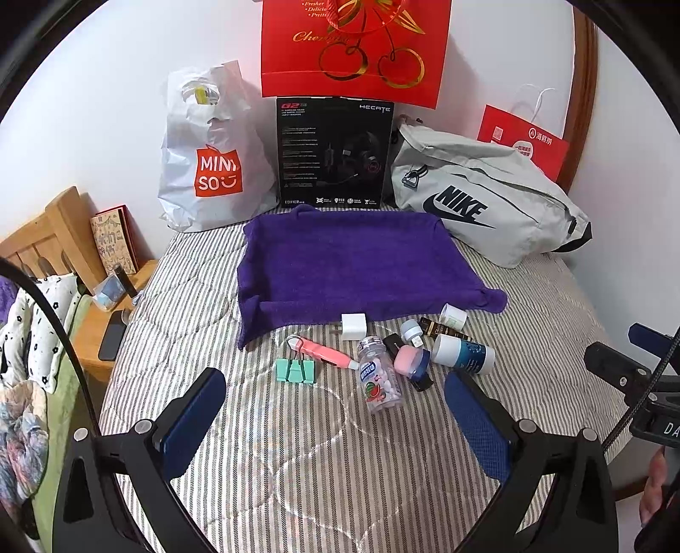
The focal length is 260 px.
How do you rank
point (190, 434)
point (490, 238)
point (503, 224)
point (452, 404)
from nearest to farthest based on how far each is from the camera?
point (190, 434), point (452, 404), point (503, 224), point (490, 238)

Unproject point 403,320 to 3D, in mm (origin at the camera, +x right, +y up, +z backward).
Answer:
(90, -33, -342)

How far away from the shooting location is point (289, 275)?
1.260ft

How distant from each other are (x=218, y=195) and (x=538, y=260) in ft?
2.22

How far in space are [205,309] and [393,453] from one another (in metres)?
0.31

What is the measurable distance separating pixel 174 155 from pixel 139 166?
27.5cm

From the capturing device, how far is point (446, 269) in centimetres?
40.7

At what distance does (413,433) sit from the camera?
9.43 inches

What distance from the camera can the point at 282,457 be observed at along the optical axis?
22.0 cm

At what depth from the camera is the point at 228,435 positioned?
9.07 inches

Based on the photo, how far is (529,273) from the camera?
43.0 centimetres

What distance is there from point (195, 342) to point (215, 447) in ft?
0.47

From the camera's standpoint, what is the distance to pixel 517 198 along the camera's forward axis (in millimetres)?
353

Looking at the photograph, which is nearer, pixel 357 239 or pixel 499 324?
pixel 499 324

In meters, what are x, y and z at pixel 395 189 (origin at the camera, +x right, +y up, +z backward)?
(0.125, 0.222, -0.507)

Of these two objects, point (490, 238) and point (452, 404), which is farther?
point (490, 238)

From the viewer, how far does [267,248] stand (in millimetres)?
415

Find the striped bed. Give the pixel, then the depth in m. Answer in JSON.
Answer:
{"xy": [298, 460], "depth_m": 0.219}
